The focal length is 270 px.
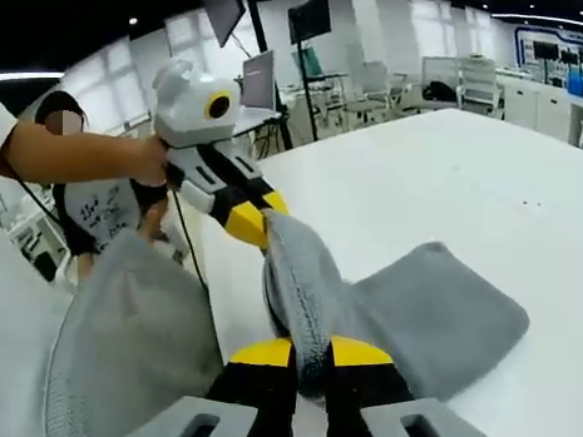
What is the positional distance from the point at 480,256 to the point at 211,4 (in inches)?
49.98

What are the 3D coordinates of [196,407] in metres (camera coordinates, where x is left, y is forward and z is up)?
(0.028, 0.058, -0.053)

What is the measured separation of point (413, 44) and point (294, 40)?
3278 millimetres

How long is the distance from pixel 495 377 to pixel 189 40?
16.920 ft

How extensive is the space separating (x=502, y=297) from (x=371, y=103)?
3.413 m

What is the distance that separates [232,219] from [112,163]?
7.96 inches

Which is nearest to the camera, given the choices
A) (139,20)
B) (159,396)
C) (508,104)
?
(159,396)

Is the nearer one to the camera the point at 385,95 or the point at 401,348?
the point at 401,348

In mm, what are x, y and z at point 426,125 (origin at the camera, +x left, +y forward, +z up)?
(-520, 891, 362)

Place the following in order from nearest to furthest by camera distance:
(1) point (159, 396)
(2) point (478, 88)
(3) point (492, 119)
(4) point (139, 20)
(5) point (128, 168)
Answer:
(1) point (159, 396) → (5) point (128, 168) → (3) point (492, 119) → (2) point (478, 88) → (4) point (139, 20)

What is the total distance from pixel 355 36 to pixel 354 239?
5268mm

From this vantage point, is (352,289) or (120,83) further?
(120,83)

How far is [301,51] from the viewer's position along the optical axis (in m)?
1.767

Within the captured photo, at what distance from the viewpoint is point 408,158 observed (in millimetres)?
669

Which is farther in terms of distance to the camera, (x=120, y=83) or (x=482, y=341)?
(x=120, y=83)

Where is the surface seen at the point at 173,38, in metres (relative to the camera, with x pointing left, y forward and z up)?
(2.085, 3.506, 3.133)

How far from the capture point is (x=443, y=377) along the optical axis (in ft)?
0.667

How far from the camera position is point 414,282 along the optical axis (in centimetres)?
32.0

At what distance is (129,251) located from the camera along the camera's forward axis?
0.332 m

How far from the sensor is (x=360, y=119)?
3.273m

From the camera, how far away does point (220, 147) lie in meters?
0.273

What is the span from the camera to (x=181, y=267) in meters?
0.407

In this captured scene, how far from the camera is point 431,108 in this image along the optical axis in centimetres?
227.1
